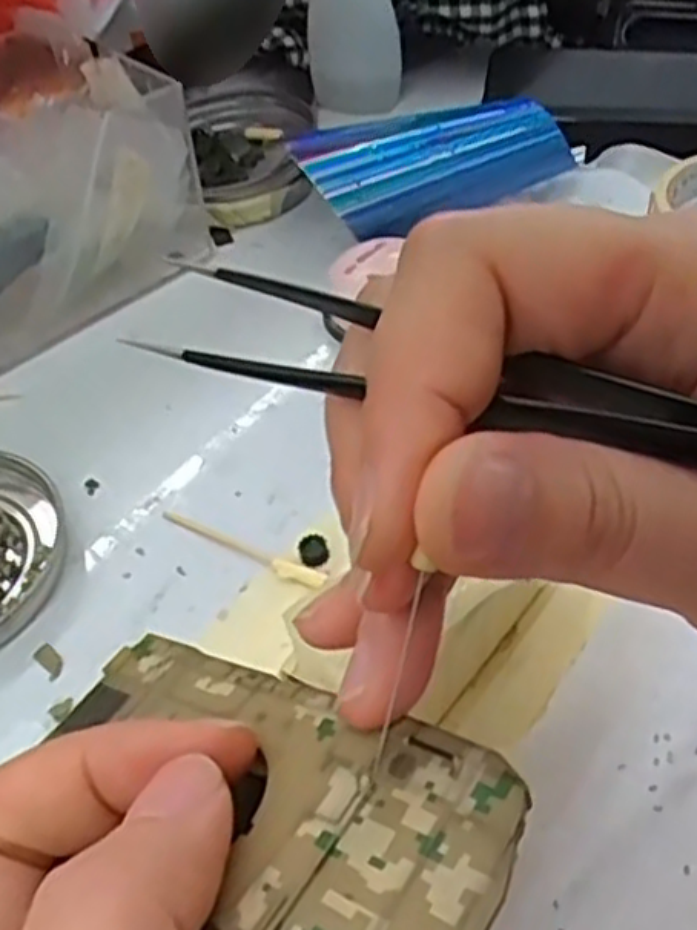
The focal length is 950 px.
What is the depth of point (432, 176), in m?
0.356
